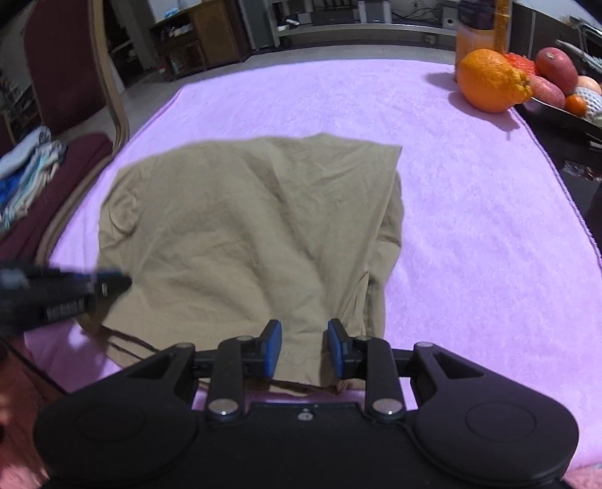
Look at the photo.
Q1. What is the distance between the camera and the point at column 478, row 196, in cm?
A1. 23 centimetres.

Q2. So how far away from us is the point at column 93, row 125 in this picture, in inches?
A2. The depth is 77 inches.

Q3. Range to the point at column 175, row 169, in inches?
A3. It's about 9 inches away.

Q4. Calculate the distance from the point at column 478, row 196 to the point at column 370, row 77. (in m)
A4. Straight line: 0.32 metres.

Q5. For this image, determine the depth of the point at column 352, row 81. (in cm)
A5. I'd estimate 40 centimetres.

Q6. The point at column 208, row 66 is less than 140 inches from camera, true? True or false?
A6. true

